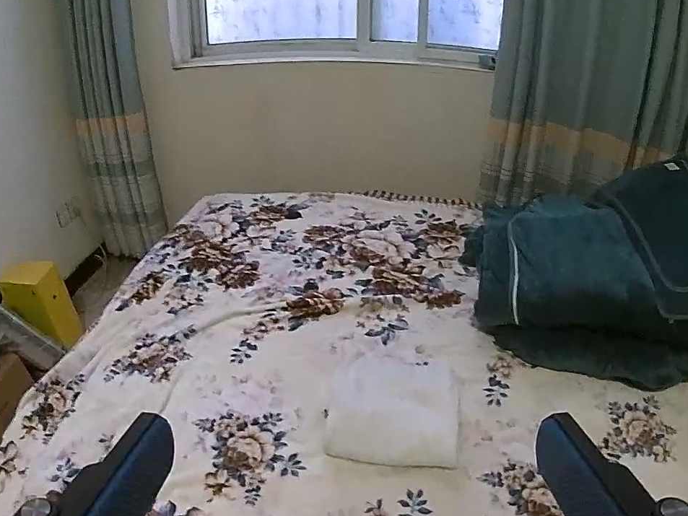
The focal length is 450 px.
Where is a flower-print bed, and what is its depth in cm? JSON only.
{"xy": [277, 315], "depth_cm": 99.6}
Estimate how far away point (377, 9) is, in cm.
144.8
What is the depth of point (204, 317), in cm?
98.6
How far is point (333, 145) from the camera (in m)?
1.645
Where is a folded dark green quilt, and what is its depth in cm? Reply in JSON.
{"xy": [630, 286], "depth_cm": 76.6}
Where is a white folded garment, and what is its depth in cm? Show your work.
Location: (394, 410)
Edges: (328, 405), (459, 415)
Size in the image = √((459 − 328)² + (415 − 405)²) = 131 px
Actual size ≈ 23.5 cm
Depth = focal length × actual size / size in the image = 450 × 23.5 / 131 = 80.7 cm
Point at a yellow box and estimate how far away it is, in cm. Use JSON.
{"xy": [39, 301], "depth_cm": 134.9}
